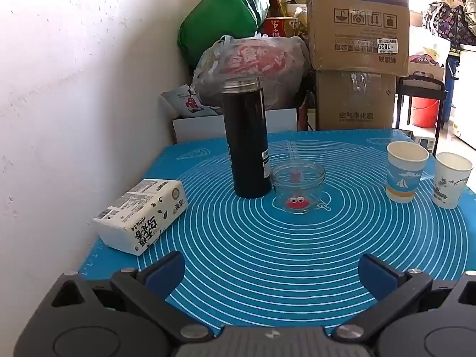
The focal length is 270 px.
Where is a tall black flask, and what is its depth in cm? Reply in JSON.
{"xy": [245, 142], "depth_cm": 39.8}
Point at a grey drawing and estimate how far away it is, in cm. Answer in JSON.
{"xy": [451, 182], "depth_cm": 34.5}
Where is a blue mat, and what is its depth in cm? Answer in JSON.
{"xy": [273, 265], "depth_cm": 31.1}
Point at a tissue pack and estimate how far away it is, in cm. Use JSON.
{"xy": [139, 216], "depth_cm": 31.9}
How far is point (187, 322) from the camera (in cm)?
6.4
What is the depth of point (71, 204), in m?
0.323
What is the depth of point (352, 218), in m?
0.379
